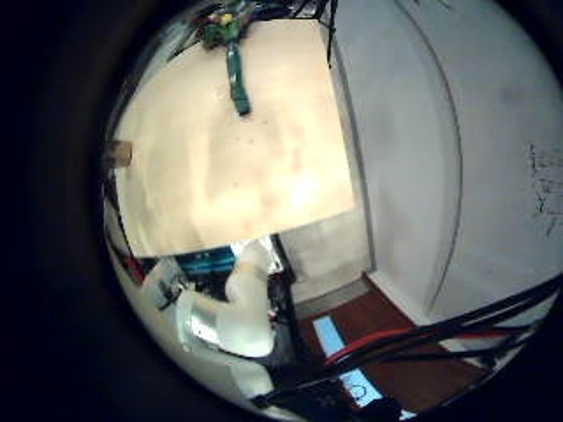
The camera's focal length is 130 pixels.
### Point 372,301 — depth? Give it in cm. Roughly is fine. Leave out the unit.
122

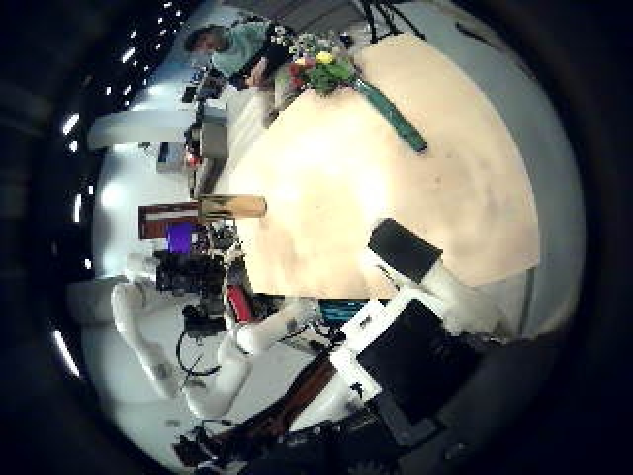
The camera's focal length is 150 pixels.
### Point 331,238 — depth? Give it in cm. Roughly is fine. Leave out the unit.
46

